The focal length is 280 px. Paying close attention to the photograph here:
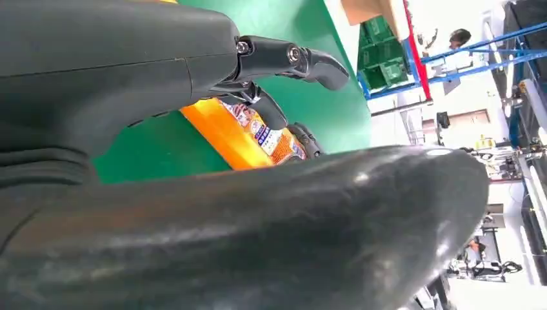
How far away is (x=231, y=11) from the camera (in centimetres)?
44.1

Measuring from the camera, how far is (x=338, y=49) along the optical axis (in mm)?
830

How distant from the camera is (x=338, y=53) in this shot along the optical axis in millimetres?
828

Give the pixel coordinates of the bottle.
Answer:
[244,133]
